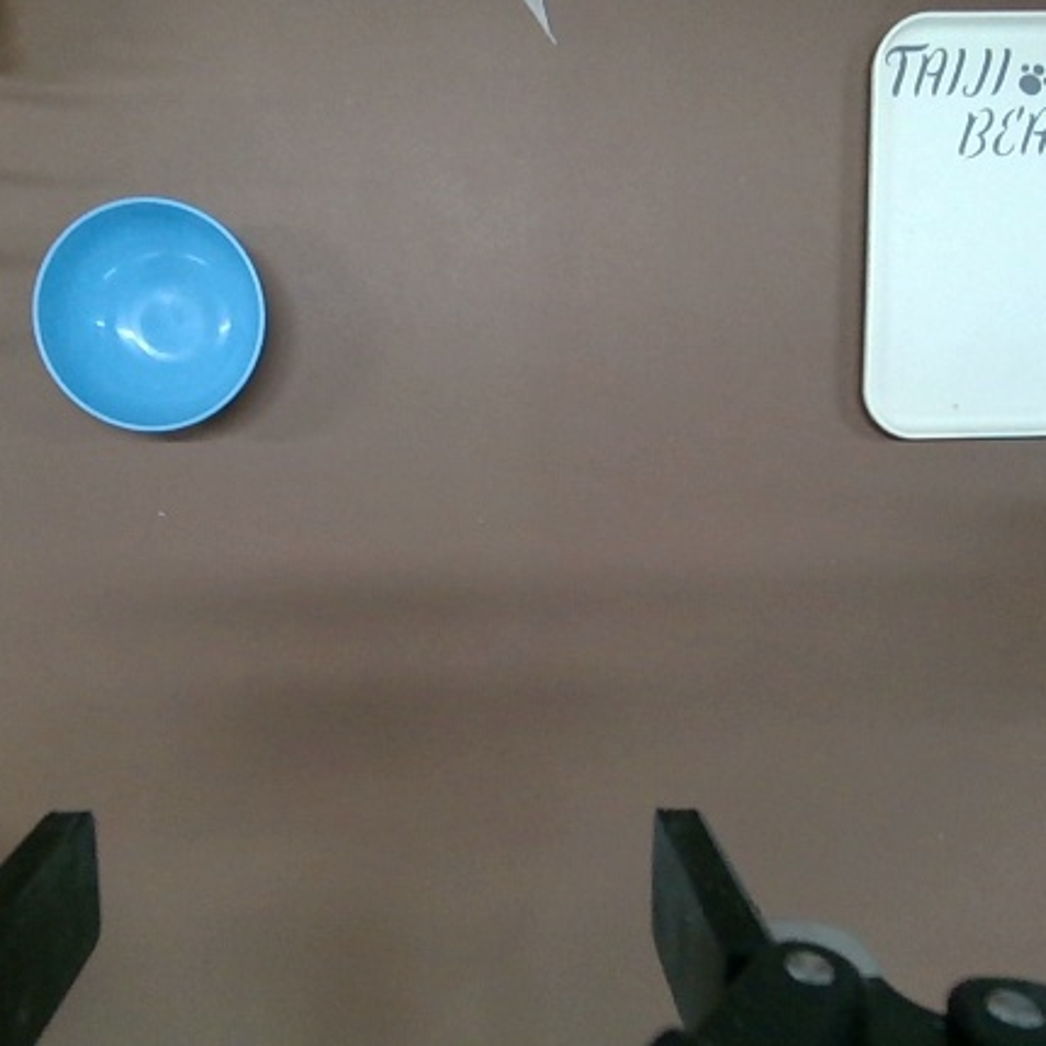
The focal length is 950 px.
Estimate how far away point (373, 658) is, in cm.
62.1
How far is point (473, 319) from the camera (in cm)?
59.9
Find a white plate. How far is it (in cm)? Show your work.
Position in the image: (1039, 159)
Endpoints: (1036, 13), (1036, 434)
Size in pixels = 434 - 13 = 421 px
Physical size ~ 26.5 cm
Depth = focal length * physical size / size in pixels = 950 * 26.5 / 421 = 59.8 cm
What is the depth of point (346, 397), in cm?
60.3
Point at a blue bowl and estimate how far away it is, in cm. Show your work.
Position in the image: (147, 310)
Endpoints: (149, 198), (149, 431)
Size in pixels = 431 - 198 = 233 px
Physical size ~ 13.6 cm
Depth = focal length * physical size / size in pixels = 950 * 13.6 / 233 = 55.5 cm
